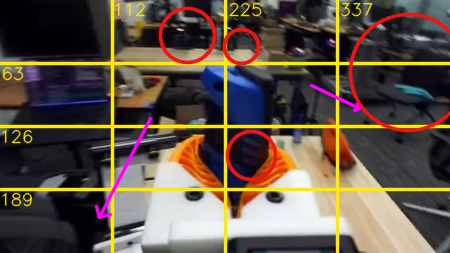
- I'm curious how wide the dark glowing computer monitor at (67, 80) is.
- 0.19 m
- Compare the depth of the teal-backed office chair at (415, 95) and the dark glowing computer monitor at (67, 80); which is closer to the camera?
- the dark glowing computer monitor
